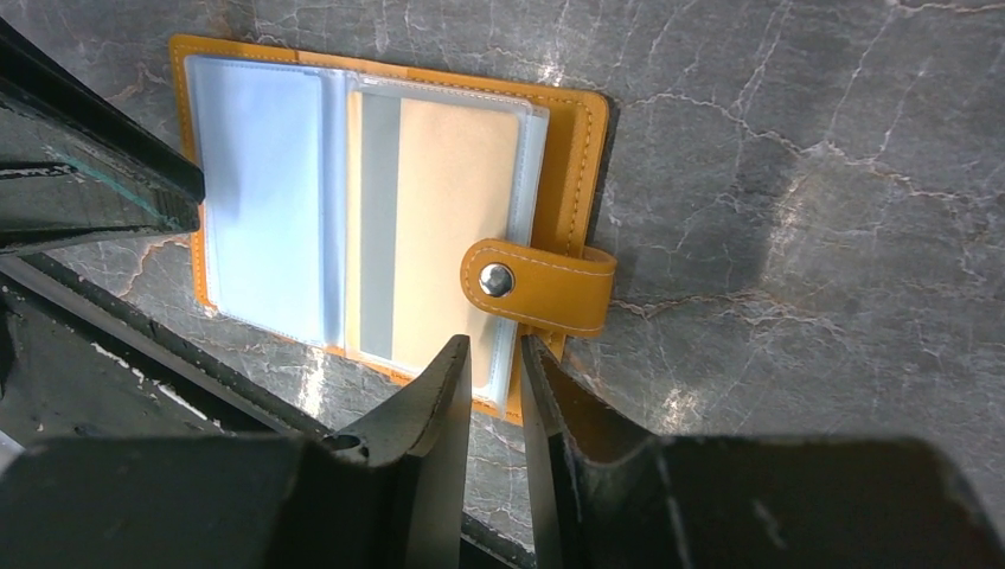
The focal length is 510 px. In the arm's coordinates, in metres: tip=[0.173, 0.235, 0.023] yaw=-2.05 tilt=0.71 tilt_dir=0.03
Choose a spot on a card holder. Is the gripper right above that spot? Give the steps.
Card holder: pixel (294, 261)
Going straight down, the gripper lands at: (505, 336)
Gap right in the picture ≈ -0.080 m
Gap up in the picture ≈ 0.016 m
Picture right, in the arm's axes = (cos(yaw), sin(yaw)) = (cos(-2.05), sin(-2.05)) = (-0.461, -0.887)
Picture up, in the arm's axes = (-sin(yaw), cos(yaw)) = (0.887, -0.461)
Move = gap right * picture right + gap up * picture up = -0.080 * (-0.461, -0.887) + 0.016 * (0.887, -0.461) = (0.051, 0.064) m
Target = tip + move = (0.173, 0.235) + (0.051, 0.064) = (0.224, 0.299) m
Distance to move = sqrt(0.051^2 + 0.064^2) = 0.082 m
Lined up (within 0.02 m)? 0.082 >= 0.02, so no
